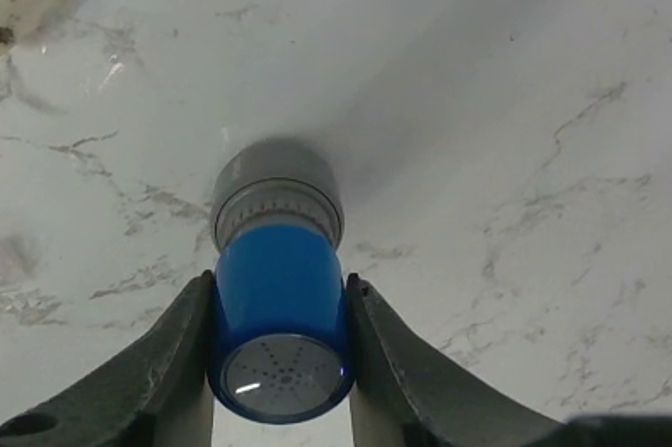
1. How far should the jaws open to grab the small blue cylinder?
To grasp the small blue cylinder, the gripper must open about 0.024 meters.
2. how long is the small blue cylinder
The maximum extent of the small blue cylinder is roughly 0.040 meters.
